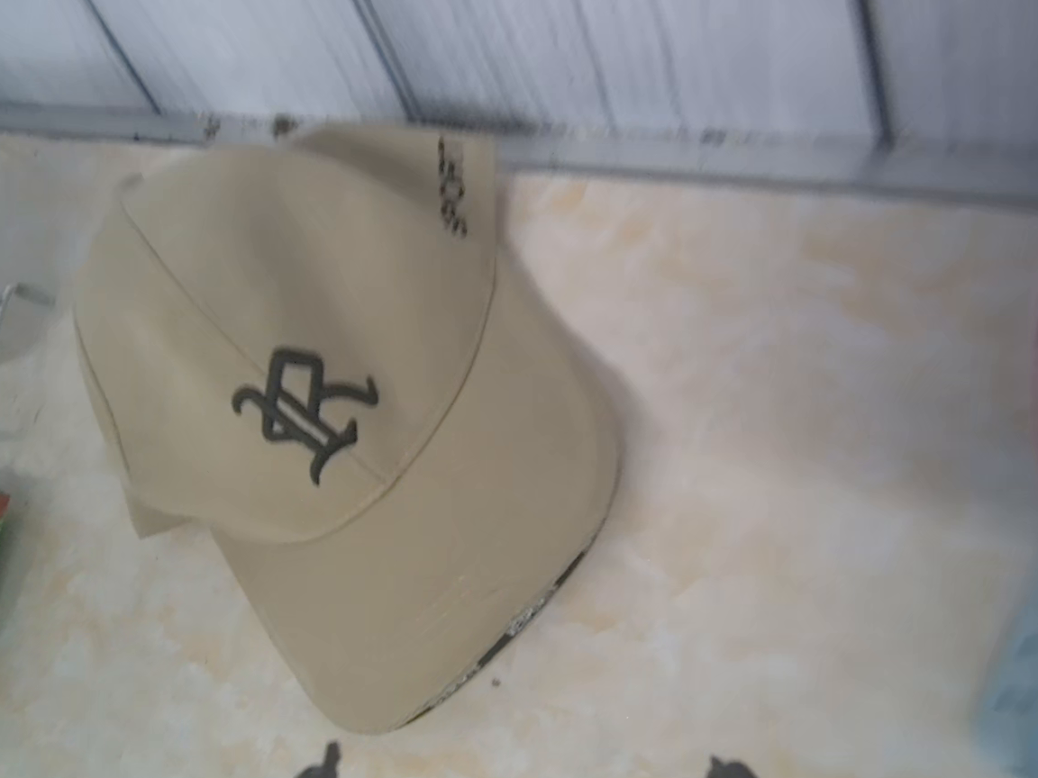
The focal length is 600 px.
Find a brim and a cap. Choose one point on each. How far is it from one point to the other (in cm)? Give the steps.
Brim: at (390, 603), depth: about 22.8 cm
Cap: at (349, 397), depth: about 22.2 cm
Offset in the image plane: about 7.3 cm
Depth offset = 22.8 - 22.2 = 0.6 cm
Straight-line distance = sqrt(offset in the image plane^2 + depth offset^2) = sqrt(7.3^2 + 0.6^2) = 7.3 cm
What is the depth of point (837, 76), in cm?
21.5
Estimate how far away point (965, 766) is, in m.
0.17
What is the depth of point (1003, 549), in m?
0.18
